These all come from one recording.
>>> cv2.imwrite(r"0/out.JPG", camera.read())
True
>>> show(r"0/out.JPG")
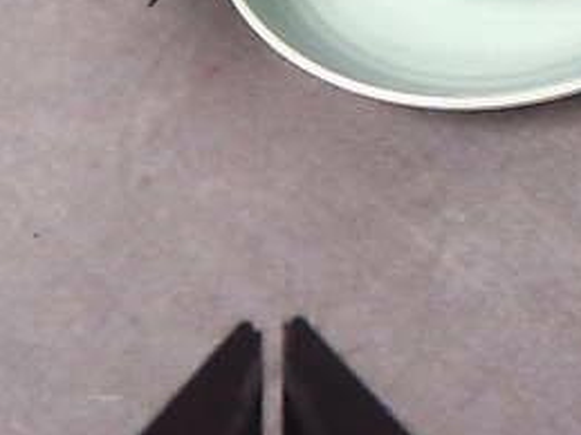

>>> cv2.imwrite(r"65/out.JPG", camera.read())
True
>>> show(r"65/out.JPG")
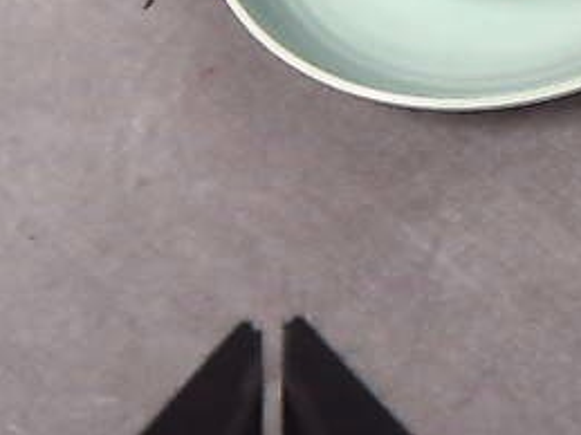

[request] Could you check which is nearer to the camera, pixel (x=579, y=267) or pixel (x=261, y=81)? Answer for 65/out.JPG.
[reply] pixel (x=579, y=267)
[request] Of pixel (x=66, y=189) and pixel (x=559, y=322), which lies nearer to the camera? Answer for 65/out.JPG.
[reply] pixel (x=559, y=322)
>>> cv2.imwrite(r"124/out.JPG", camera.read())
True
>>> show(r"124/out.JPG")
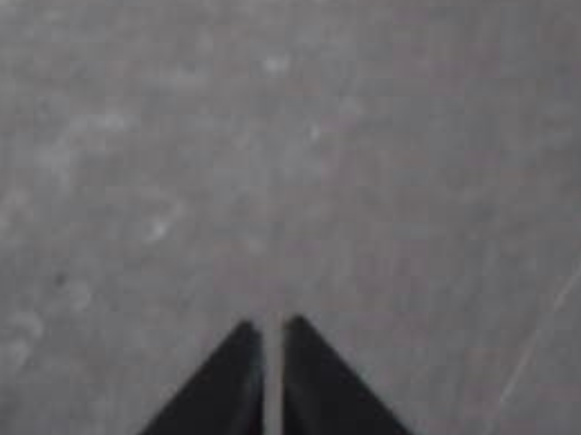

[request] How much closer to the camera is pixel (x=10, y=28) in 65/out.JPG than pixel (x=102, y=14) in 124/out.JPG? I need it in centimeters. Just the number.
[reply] 12.6
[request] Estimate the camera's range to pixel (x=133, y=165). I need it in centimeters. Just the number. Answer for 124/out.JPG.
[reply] 40.6
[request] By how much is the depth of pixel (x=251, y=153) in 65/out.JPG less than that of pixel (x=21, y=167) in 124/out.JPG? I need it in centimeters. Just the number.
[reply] 5.7
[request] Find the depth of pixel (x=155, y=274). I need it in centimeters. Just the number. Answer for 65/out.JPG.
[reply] 33.7
